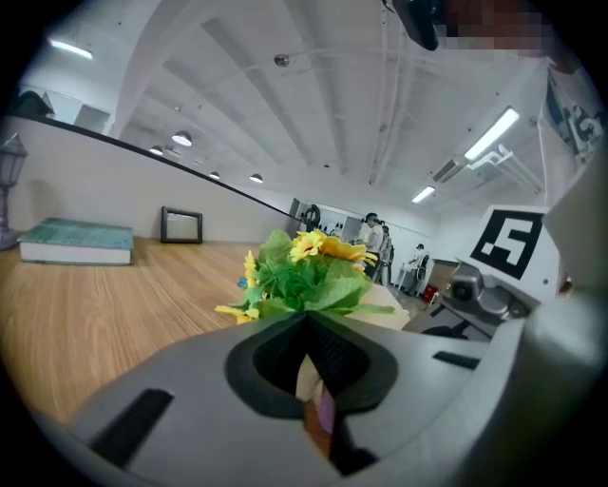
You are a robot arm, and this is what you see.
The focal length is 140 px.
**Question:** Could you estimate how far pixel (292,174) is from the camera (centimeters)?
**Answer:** approximately 576 cm

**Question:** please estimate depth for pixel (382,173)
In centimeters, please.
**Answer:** approximately 398 cm

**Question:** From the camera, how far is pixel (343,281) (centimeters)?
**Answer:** approximately 13 cm

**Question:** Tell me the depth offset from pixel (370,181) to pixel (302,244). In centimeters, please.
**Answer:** approximately -467 cm

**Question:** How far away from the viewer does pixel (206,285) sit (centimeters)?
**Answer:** approximately 24 cm

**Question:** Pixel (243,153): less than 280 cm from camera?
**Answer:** no

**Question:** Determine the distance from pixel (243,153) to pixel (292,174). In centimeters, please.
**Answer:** approximately 223 cm

